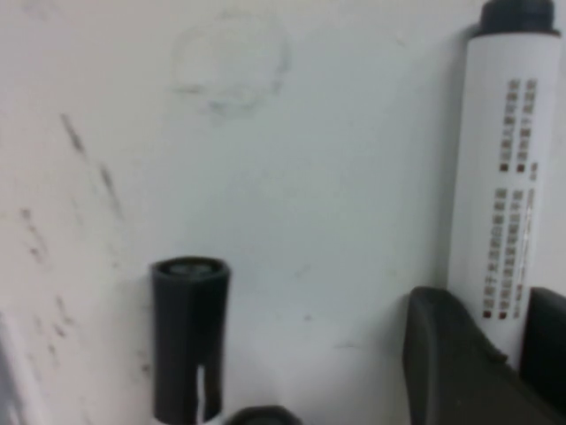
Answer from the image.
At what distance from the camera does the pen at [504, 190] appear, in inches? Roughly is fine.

It's about 4 in away.

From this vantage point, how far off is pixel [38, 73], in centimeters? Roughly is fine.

10 cm or so.

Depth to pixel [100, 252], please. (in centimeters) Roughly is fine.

It's about 11 cm away.

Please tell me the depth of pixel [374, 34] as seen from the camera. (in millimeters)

The depth is 104 mm.

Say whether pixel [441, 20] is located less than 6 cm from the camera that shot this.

Nope.

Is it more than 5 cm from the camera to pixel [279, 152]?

Yep.

